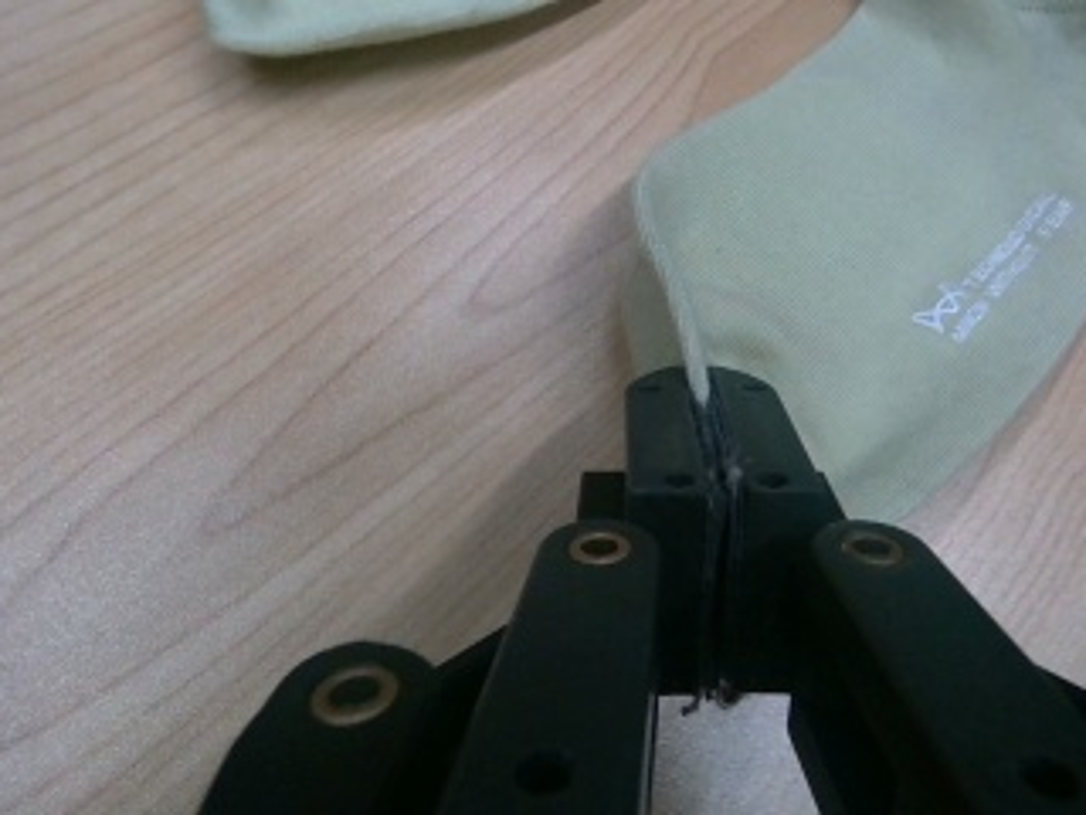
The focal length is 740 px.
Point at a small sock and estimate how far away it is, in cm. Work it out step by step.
Location: (890, 219)
Opposite edges: (776, 87), (1063, 346)
Size in pixels = sqrt((1063 - 776)^2 + (346 - 87)^2) = 387 px
Physical size: about 7.3 cm
Distance = focal length * physical size / size in pixels = 740 * 7.3 / 387 = 14.0 cm
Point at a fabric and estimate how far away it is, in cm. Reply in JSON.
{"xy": [246, 32], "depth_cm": 12.8}
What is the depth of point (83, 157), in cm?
11.7
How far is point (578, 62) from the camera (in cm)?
14.6
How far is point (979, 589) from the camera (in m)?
0.117
